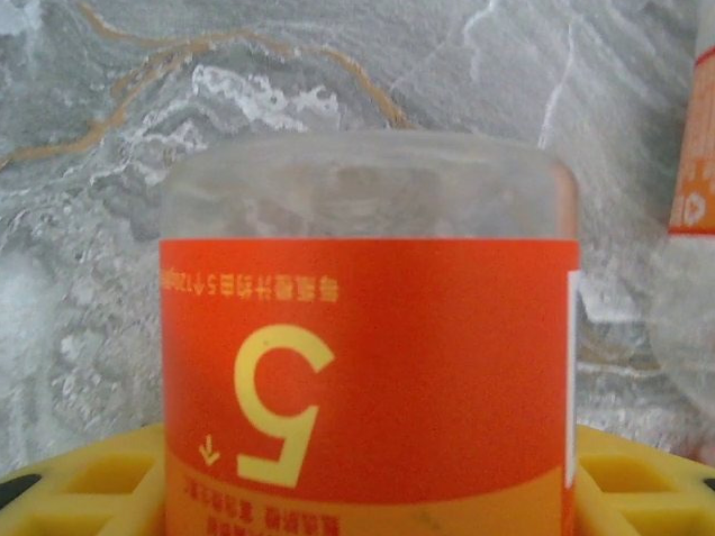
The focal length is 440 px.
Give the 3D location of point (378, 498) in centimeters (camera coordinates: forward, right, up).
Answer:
(4.8, 0.2, -2.5)

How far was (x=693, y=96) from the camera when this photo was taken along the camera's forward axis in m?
0.10

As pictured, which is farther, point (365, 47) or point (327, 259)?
point (365, 47)

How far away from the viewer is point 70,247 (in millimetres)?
95

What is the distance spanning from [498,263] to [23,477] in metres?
0.07

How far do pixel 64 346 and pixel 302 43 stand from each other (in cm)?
8.7

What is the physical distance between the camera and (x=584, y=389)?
0.365 ft

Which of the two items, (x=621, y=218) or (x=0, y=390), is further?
(x=621, y=218)

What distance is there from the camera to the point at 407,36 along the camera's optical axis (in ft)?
0.36

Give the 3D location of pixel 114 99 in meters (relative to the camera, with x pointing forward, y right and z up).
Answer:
(0.098, -0.054, 0.037)

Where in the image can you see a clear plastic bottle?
(367, 357)

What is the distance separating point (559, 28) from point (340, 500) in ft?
0.41

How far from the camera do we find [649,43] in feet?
0.39

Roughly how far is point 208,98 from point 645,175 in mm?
114

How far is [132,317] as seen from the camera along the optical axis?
96 millimetres

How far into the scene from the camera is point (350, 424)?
0.05m

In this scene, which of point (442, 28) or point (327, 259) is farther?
point (442, 28)

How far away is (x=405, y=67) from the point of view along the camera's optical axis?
10.8 cm
